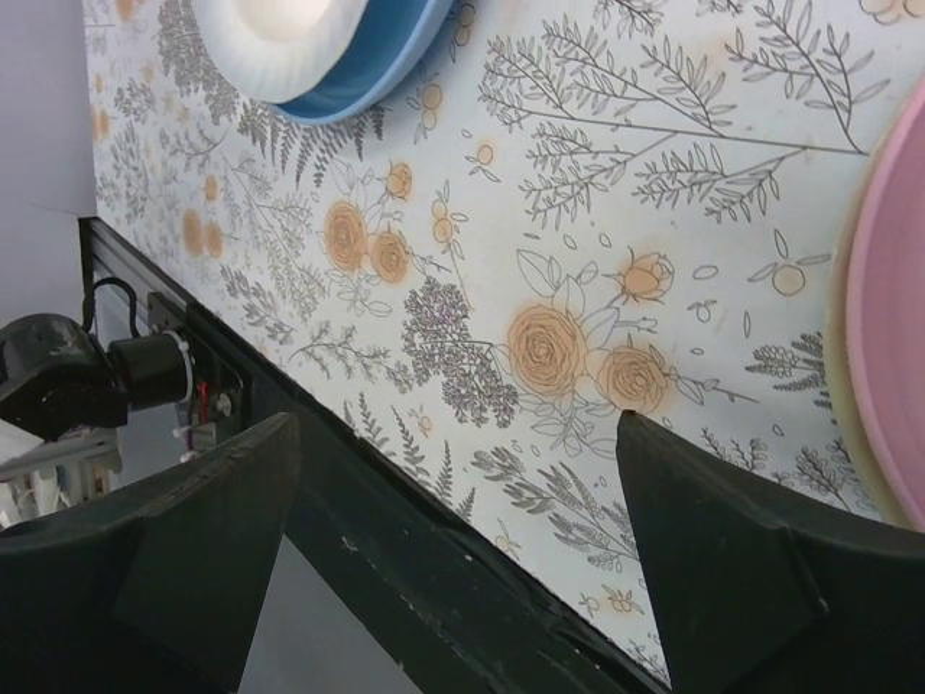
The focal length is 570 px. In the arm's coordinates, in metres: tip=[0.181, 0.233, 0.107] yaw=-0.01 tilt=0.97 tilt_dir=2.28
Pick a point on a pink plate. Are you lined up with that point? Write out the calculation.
Pink plate: at (885, 318)
Where the gripper would land, going straight down: (632, 367)
Offset right in the image ≈ 0.080 m
Offset up in the image ≈ 0.030 m
Image right, in the arm's axes = (cos(yaw), sin(yaw)) = (cos(-0.01), sin(-0.01)) = (1.000, -0.010)
Image up, in the arm's axes = (-sin(yaw), cos(yaw)) = (0.010, 1.000)
Move = offset right * image right + offset up * image up = 0.080 * (1.000, -0.010) + 0.030 * (0.010, 1.000) = (0.080, 0.029) m
Goal = tip + move = (0.181, 0.233) + (0.080, 0.029) = (0.261, 0.262) m
Length of the move = sqrt(0.080^2 + 0.029^2) = 0.085 m
Lined up (within 0.02 m)? 0.085 >= 0.02, so no
